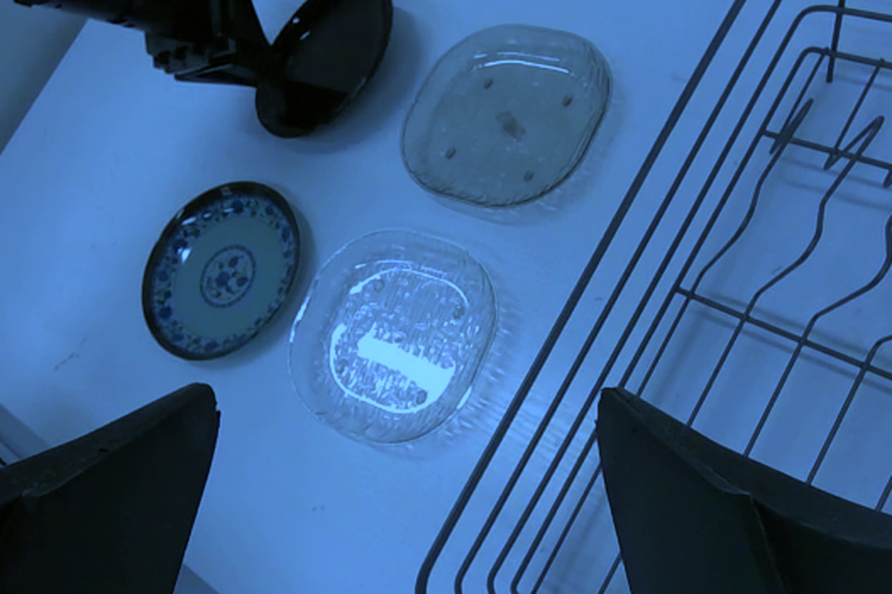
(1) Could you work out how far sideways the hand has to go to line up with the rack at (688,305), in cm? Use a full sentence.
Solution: The left/right displacement of the rack at (688,305) relative to the tool tip is 15.7 cm to the right.
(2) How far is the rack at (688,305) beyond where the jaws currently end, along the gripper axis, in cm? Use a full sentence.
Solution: To be level with the rack at (688,305), the gripper must still advance 17.7 cm.
